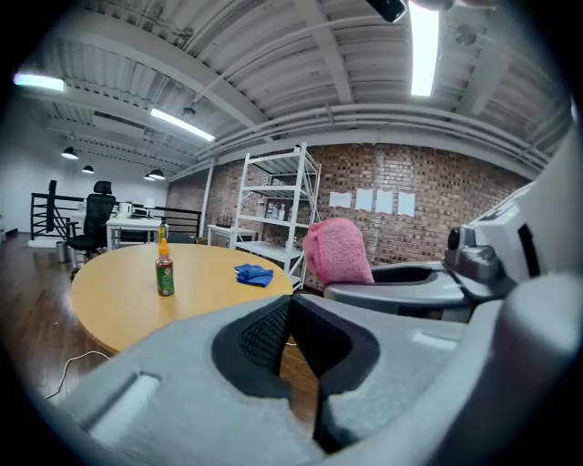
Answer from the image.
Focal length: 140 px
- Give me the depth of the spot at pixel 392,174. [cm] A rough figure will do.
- 154cm.
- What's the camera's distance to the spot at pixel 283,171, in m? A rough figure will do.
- 2.24m.
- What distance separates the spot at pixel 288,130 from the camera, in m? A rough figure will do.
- 2.02m.
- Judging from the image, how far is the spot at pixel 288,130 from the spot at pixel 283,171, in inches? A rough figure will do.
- 28in.
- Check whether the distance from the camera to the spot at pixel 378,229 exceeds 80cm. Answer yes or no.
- Yes.
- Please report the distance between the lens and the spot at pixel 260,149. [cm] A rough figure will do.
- 267cm.
